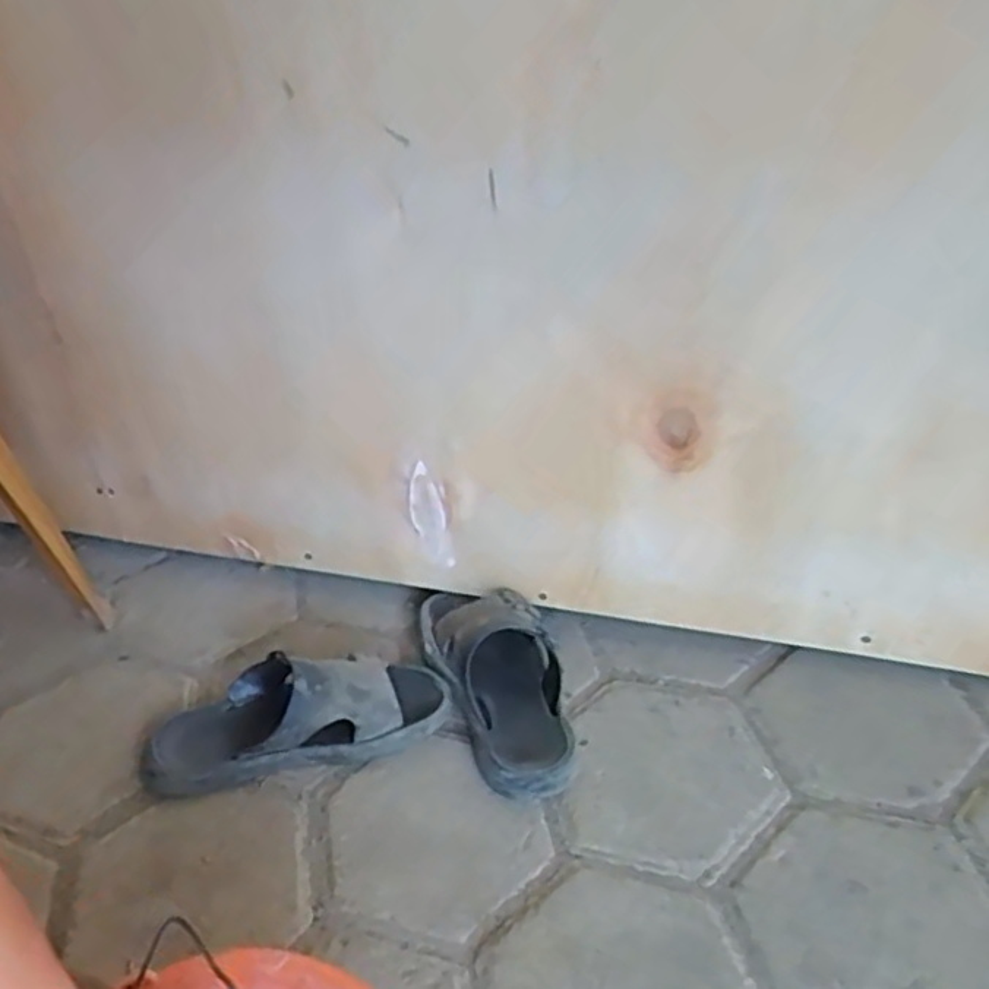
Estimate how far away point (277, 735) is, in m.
0.781
